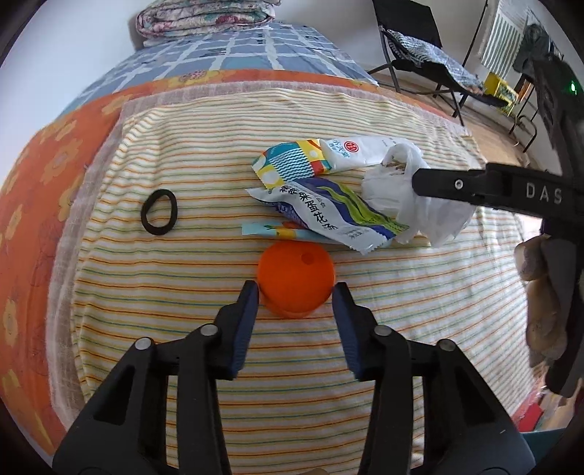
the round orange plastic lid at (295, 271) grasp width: 0.044m
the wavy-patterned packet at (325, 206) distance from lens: 0.132m
